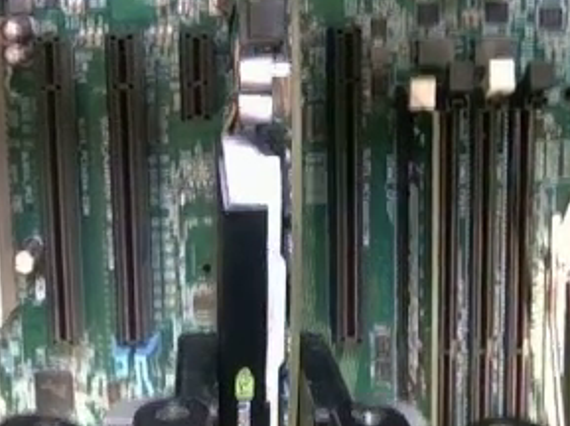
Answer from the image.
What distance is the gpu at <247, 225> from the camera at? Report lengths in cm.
The camera is 13.6 centimeters from the gpu at <247, 225>.

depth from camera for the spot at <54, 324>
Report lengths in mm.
Close to 224 millimeters.

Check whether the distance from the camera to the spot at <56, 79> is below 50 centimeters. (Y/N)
Y

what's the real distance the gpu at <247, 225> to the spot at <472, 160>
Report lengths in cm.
Roughly 10.6 centimeters in a straight line.

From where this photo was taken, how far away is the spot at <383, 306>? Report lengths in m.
Approximately 0.234 meters.

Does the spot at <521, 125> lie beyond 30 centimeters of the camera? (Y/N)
N

